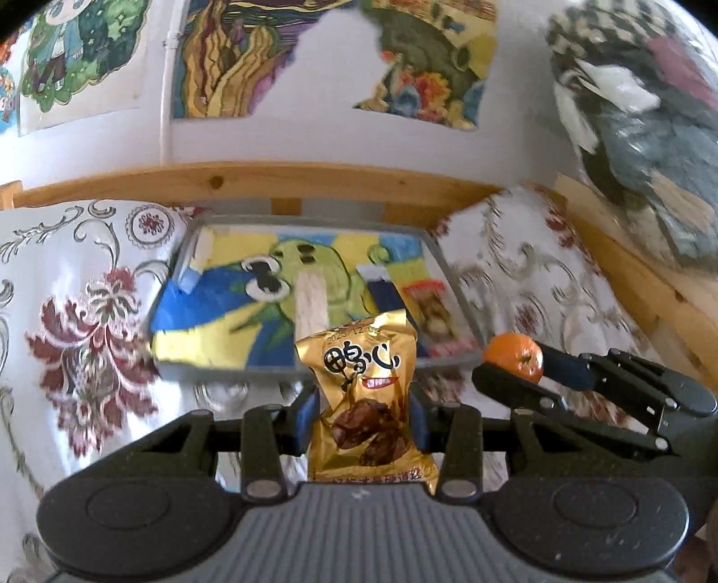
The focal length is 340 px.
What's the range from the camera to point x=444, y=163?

22.4 in, roughly.

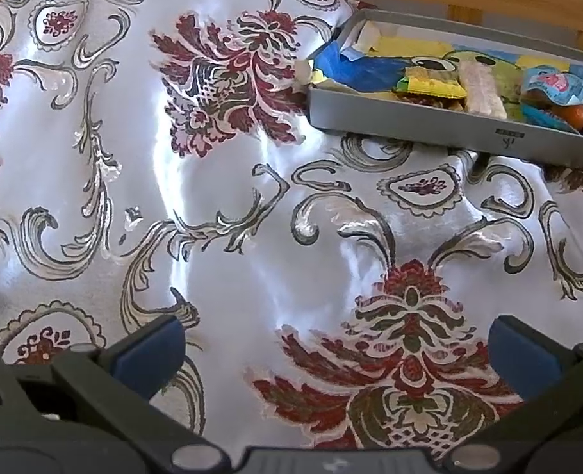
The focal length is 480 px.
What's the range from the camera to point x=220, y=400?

8.4 in, roughly.

